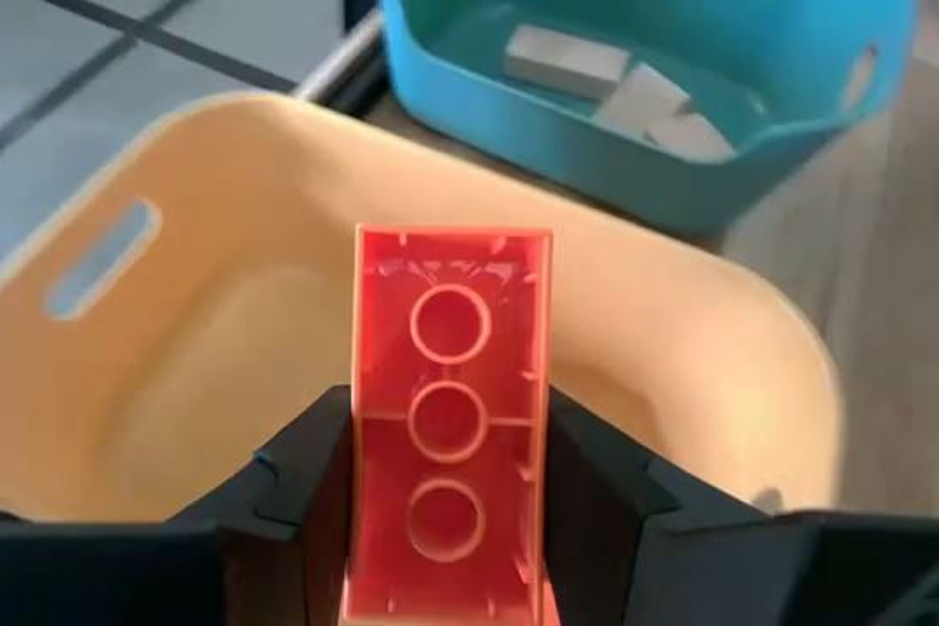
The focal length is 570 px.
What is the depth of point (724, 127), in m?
0.278
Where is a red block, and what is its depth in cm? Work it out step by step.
Location: (451, 301)
Endpoints: (355, 422), (544, 427)
Span in the image = sqrt((544 - 355)^2 + (427 - 422)^2) = 189 px
True span ≈ 3.0 cm
Depth = focal length * true span / span in the image = 570 * 3.0 / 189 = 9.0 cm
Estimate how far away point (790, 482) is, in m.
0.131
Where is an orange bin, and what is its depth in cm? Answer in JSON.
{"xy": [89, 414], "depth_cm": 19.0}
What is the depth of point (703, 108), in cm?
28.7
